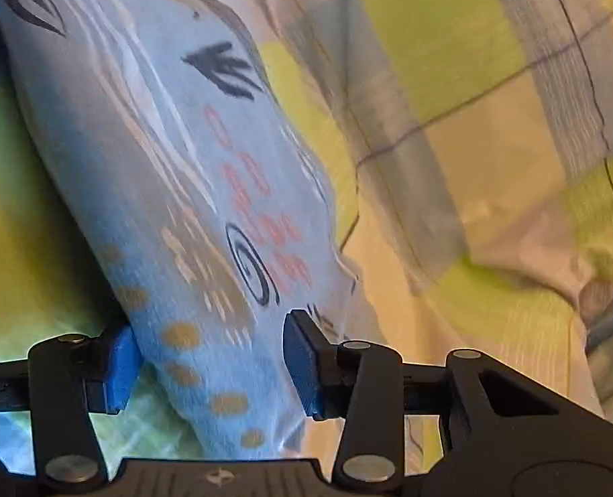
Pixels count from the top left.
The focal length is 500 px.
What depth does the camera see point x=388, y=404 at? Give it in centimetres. Roughly 8 centimeters.
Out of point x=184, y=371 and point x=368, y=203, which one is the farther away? Point x=368, y=203.
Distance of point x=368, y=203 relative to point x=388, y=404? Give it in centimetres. Roughly 43 centimeters.
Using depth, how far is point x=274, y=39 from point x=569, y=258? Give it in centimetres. Roughly 42 centimeters.
